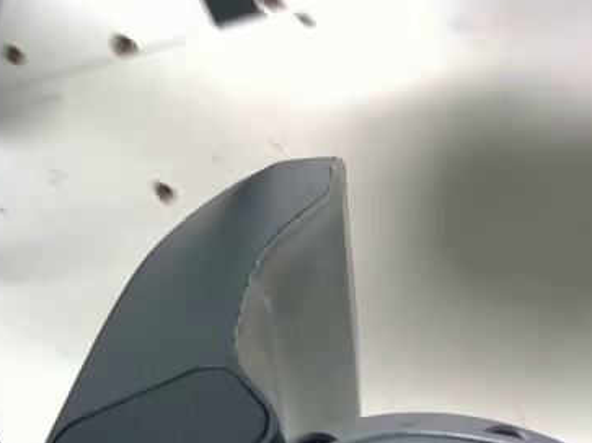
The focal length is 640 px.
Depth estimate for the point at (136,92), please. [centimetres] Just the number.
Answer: 26.3
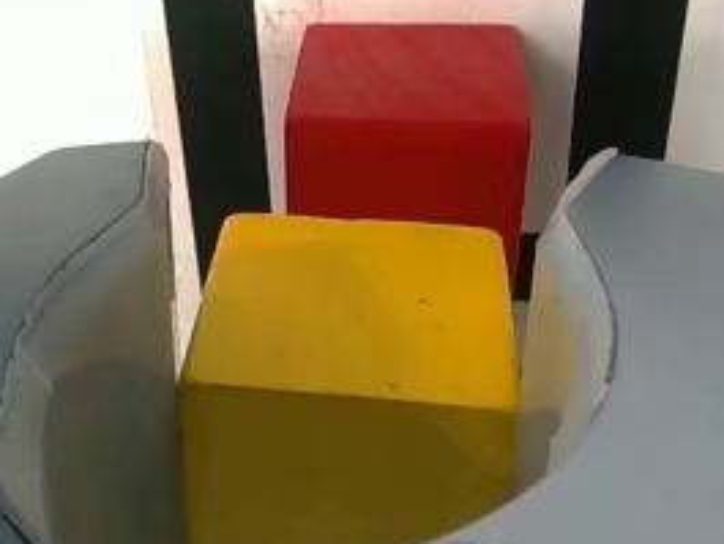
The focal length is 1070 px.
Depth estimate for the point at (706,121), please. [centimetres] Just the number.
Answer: 22.1
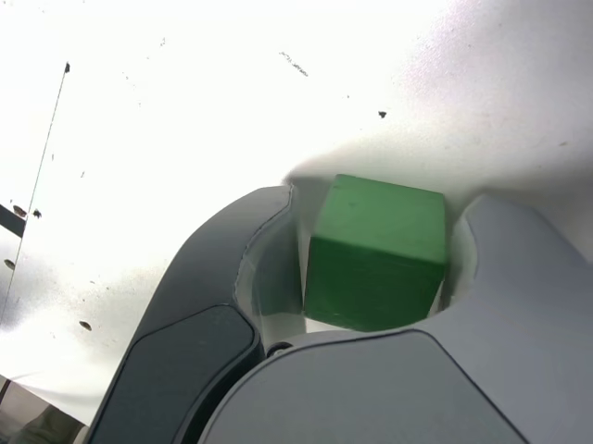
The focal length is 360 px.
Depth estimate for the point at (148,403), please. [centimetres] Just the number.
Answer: 6.0
